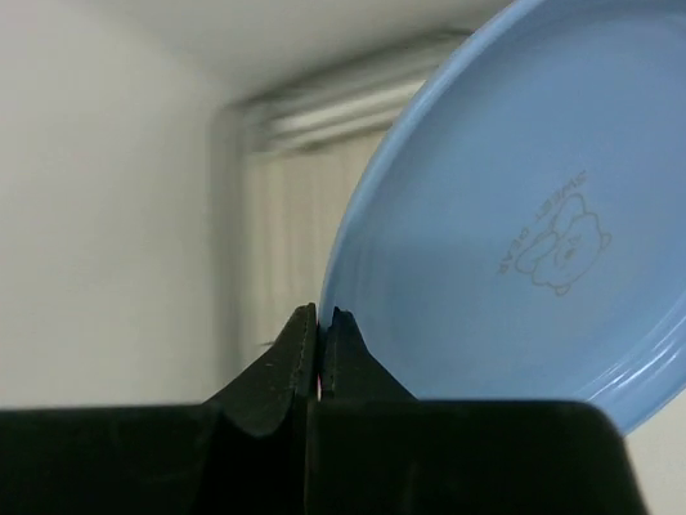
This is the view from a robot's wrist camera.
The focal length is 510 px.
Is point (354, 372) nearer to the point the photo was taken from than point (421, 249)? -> yes
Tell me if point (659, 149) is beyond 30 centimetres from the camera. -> no
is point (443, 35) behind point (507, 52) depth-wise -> yes
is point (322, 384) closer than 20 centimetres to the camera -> yes
